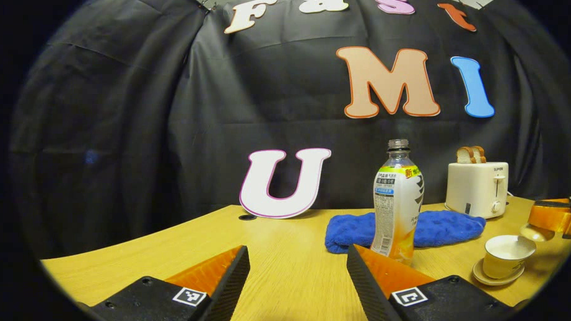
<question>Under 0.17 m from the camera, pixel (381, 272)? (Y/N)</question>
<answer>Y.</answer>
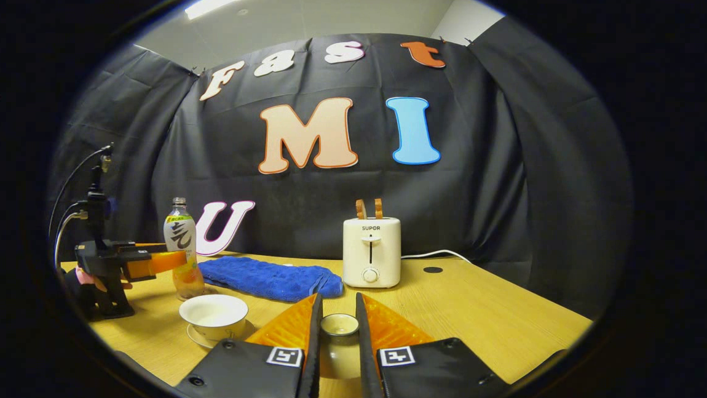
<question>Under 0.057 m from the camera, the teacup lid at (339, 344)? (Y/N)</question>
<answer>N.</answer>
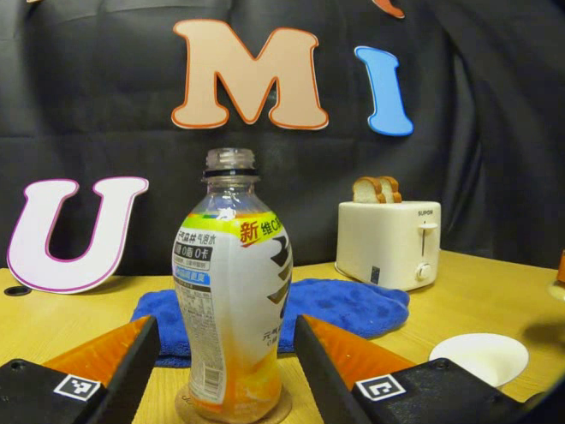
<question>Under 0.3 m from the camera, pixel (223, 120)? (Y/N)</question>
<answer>N.</answer>
